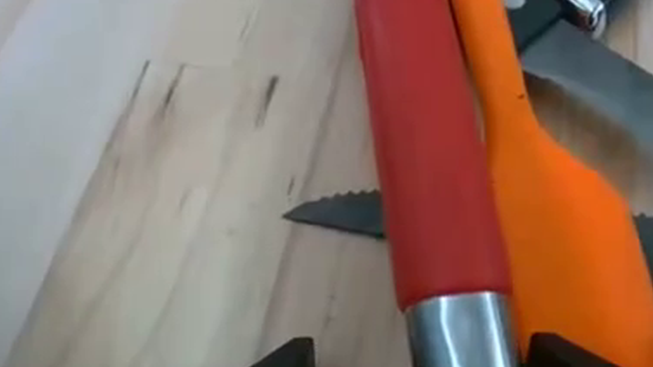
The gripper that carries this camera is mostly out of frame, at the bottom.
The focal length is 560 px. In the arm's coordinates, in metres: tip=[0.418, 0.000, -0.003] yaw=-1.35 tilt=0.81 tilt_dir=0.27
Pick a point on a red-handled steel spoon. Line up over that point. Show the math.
Red-handled steel spoon: at (426, 173)
Spot straight below the gripper: (431, 363)
Offset right in the image ≈ 0.000 m
Offset up in the image ≈ 0.030 m
Image right, in the arm's axes = (cos(yaw), sin(yaw)) = (cos(-1.35), sin(-1.35)) = (0.219, -0.976)
Image up, in the arm's axes = (-sin(yaw), cos(yaw)) = (0.976, 0.219)
Move = offset right × image right + offset up × image up = 0.000 × (0.219, -0.976) + 0.030 × (0.976, 0.219) = (0.029, 0.007) m
Target = tip + move = (0.418, 0.000) + (0.029, 0.007) = (0.447, 0.007) m
Distance to move = √(0.029² + 0.007²) = 0.030 m
Already lined up (within 0.02 m)? 0.030 ≥ 0.02, so no
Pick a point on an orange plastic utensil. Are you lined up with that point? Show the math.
Orange plastic utensil: at (549, 208)
Spot straight below the gripper: (431, 363)
Offset right in the image ≈ 0.026 m
Offset up in the image ≈ 0.030 m
Image right, in the arm's axes = (cos(yaw), sin(yaw)) = (cos(-1.35), sin(-1.35)) = (0.219, -0.976)
Image up, in the arm's axes = (-sin(yaw), cos(yaw)) = (0.976, 0.219)
Move = offset right × image right + offset up × image up = 0.026 × (0.219, -0.976) + 0.030 × (0.976, 0.219) = (0.035, -0.019) m
Target = tip + move = (0.418, 0.000) + (0.035, -0.019) = (0.453, -0.019) m
Distance to move = √(0.035² + (-0.019)²) = 0.040 m
Lined up (within 0.02 m)? 0.040 ≥ 0.02, so no
